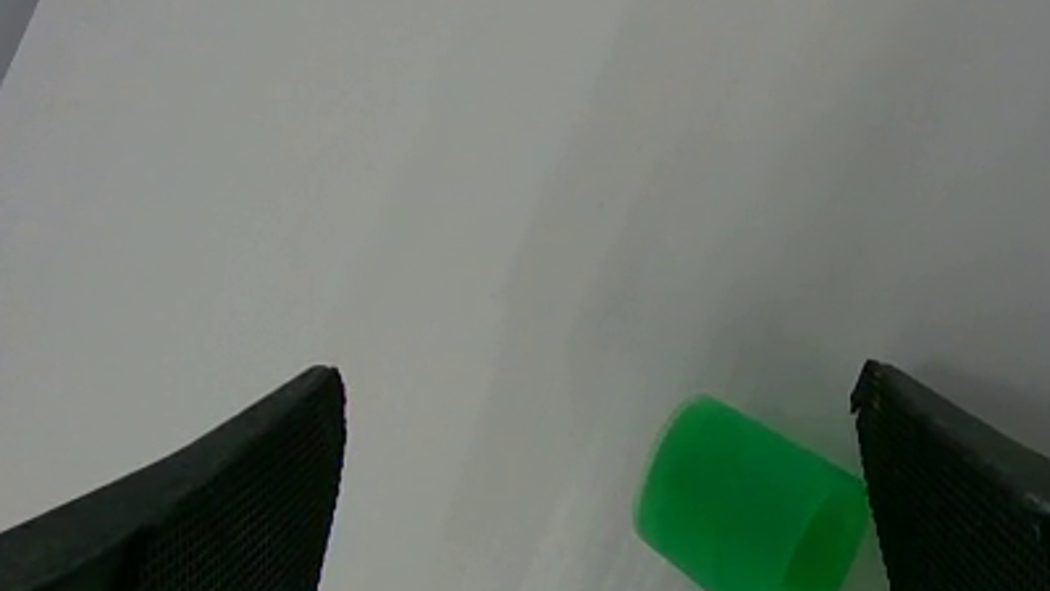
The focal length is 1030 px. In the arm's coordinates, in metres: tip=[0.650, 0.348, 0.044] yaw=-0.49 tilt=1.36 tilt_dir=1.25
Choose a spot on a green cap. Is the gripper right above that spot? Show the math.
Green cap: pixel (759, 521)
Spot straight below the gripper: (668, 418)
Error right in the image ≈ 0.018 m
Error up in the image ≈ -0.019 m
Image right, in the arm's axes = (cos(yaw), sin(yaw)) = (cos(-0.49), sin(-0.49)) = (0.882, -0.471)
Image up, in the arm's axes = (-sin(yaw), cos(yaw)) = (0.471, 0.882)
Move = error right × image right + error up × image up = 0.018 × (0.882, -0.471) + (-0.019) × (0.471, 0.882) = (0.007, -0.025) m
New position = tip + move = (0.650, 0.348) + (0.007, -0.025) = (0.657, 0.323) m
Distance to move = √(0.007² + (-0.025)²) = 0.026 m
Lined up (within 0.02 m)? 0.026 ≥ 0.02, so no
